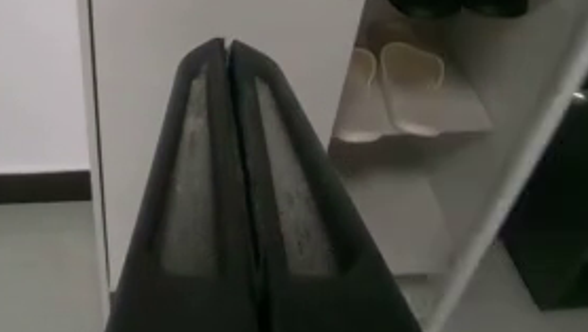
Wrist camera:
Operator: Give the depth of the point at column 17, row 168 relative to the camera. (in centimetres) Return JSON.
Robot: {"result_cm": 97.7}
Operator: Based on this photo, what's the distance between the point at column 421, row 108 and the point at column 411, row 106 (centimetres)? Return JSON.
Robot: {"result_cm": 1.2}
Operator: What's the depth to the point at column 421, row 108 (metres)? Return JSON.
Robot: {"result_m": 0.813}
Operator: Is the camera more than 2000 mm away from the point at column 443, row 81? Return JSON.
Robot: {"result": false}
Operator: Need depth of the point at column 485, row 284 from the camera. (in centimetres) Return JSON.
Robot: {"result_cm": 108.8}
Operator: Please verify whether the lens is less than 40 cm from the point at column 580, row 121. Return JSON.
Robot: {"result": false}
